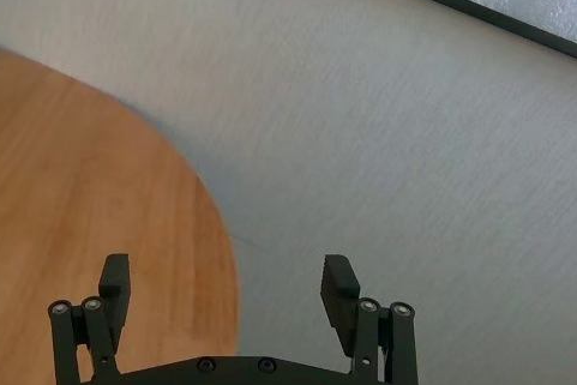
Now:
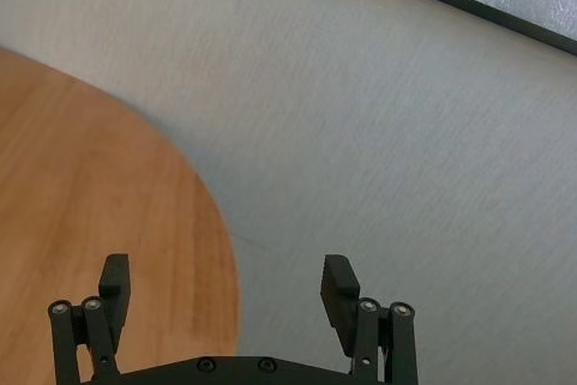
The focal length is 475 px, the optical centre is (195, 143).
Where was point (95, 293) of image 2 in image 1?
[95, 293]
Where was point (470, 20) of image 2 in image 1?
[470, 22]
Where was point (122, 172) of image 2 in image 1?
[123, 173]
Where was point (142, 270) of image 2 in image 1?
[142, 271]
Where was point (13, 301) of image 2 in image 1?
[14, 302]
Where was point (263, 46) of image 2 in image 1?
[263, 47]
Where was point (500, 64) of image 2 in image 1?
[500, 65]
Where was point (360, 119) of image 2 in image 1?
[360, 120]
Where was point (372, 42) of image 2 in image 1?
[372, 44]
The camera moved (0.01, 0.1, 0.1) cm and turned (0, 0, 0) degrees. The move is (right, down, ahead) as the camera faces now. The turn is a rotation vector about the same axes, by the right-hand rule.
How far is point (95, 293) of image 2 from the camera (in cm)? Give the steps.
Same point in image 1: (95, 293)
Lens distortion: small
With the camera's turn undone = (95, 293) rotated by (0, 0, 0) degrees = (95, 293)
Disparity in x = 95 - 95 = 0 px, too small to triangulate
Depth ≈ 32.0 cm
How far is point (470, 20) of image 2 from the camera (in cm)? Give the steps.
Same point in image 1: (470, 22)
Lens distortion: small
With the camera's turn undone = (470, 22) rotated by (0, 0, 0) degrees = (470, 22)
Disparity in y = 22 - 20 = 2 px, too small to triangulate
Depth ≈ 45.7 cm
